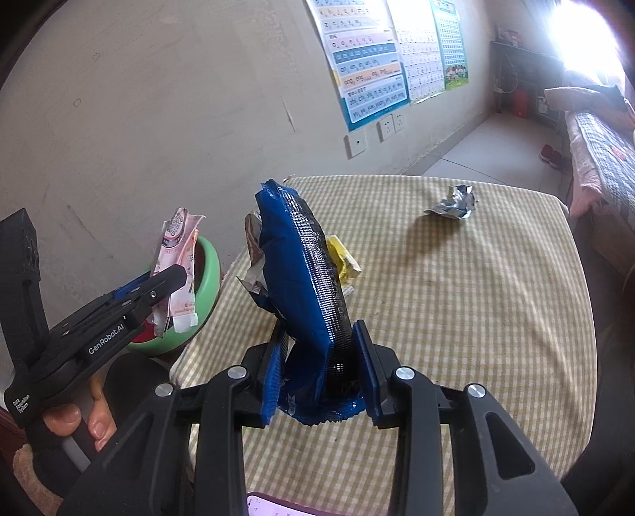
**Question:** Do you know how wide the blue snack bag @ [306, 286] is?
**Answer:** About 3.1 centimetres across.

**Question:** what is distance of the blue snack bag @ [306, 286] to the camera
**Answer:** The blue snack bag @ [306, 286] sits about 9.9 centimetres away.

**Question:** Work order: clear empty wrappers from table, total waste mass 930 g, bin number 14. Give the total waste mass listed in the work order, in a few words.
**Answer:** 930 g

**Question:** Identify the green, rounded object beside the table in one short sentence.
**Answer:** It is a green plastic bin or tub with wrappers in it.

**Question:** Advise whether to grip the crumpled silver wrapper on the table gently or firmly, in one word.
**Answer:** Gently

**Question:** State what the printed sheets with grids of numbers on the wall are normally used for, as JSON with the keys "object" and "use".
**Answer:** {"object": "calendar", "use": "keeping track of dates"}

